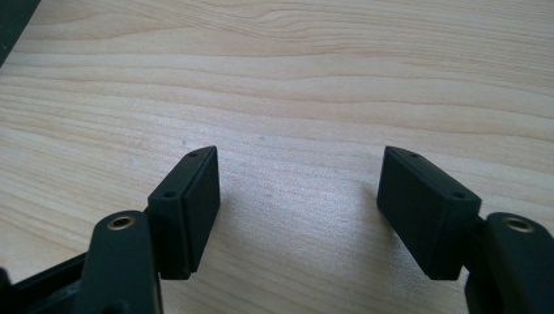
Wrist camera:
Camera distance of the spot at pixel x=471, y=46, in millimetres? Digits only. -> 146
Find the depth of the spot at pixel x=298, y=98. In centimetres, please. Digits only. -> 13.0
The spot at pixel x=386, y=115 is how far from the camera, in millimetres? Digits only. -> 125
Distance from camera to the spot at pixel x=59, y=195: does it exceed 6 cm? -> Yes
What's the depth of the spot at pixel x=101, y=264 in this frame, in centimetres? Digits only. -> 5.0
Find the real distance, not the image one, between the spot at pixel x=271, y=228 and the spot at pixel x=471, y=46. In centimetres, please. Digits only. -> 13.9
